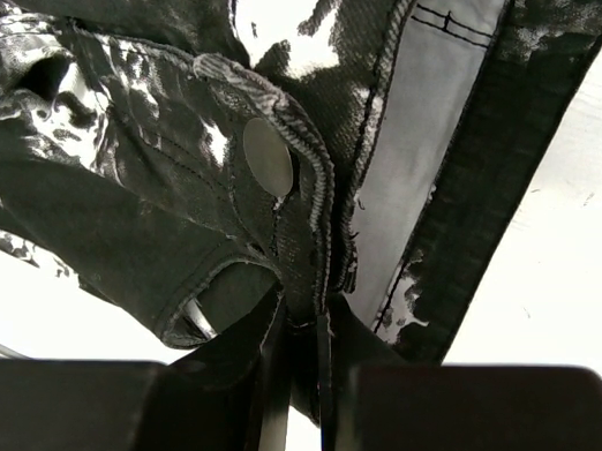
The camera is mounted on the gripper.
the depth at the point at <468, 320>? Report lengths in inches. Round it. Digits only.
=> 10
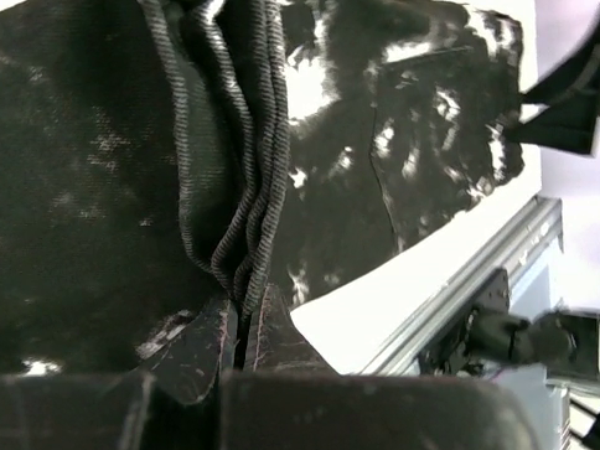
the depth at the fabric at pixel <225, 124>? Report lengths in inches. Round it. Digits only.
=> 6
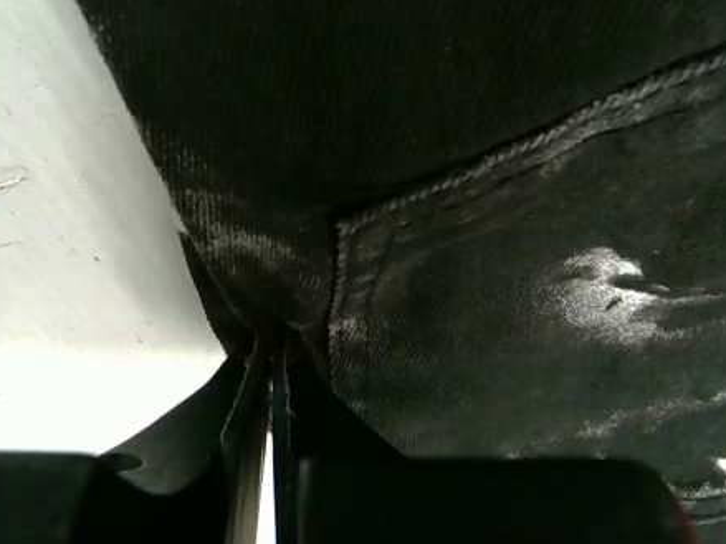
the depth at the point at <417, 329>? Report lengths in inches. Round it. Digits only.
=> 6
